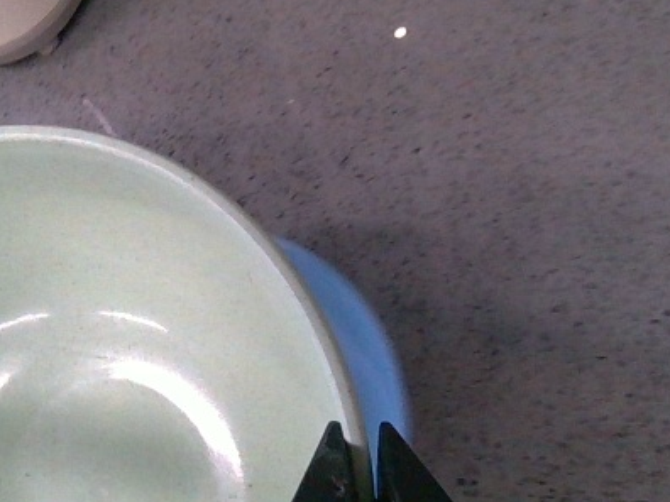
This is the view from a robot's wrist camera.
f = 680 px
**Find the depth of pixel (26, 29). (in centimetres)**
31.4 cm

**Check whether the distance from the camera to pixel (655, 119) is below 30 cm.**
yes

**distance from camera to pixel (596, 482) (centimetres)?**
20.4 cm

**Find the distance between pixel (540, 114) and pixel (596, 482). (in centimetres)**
13.4 cm

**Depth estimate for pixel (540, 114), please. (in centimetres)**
26.2 cm

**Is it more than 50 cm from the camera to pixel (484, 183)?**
no

